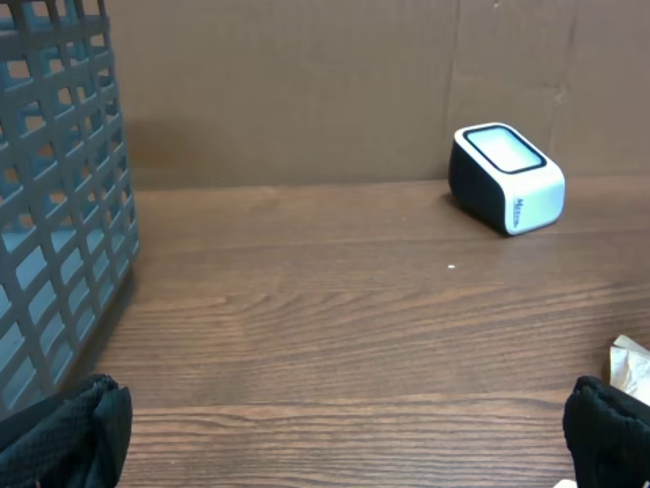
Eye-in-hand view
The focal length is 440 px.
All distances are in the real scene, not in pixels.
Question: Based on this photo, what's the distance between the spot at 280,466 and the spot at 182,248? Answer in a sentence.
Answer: The vector from the spot at 280,466 to the spot at 182,248 has a length of 28.6 centimetres.

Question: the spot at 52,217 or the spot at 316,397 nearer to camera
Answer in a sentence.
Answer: Depth-wise, of the spot at 52,217 and the spot at 316,397, the nearer is the spot at 52,217.

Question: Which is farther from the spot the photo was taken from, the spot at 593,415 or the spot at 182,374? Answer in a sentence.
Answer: Seen from the camera, of the spot at 593,415 and the spot at 182,374 the further one is the spot at 182,374.

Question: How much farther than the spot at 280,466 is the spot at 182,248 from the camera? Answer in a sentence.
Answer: Along the depth axis, the spot at 182,248 lies beyond the spot at 280,466 by 22.1 centimetres.

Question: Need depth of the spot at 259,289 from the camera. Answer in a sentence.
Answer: From the viewpoint of this photo, the spot at 259,289 is 41.2 centimetres away.

